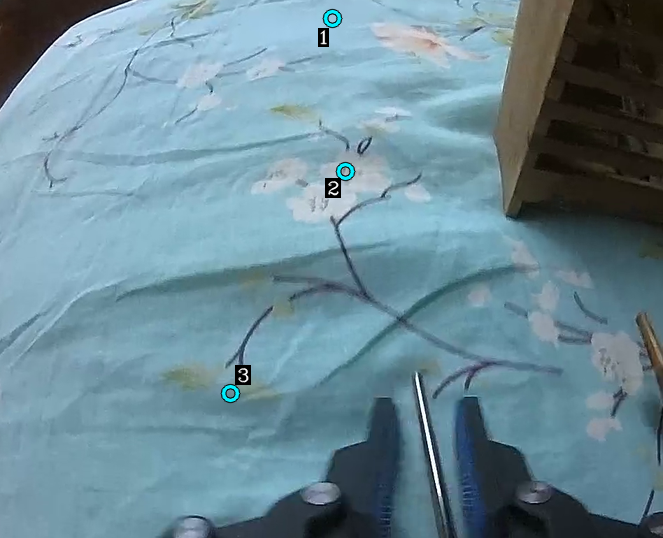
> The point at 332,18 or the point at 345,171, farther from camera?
the point at 332,18
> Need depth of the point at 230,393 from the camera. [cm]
12.0 cm
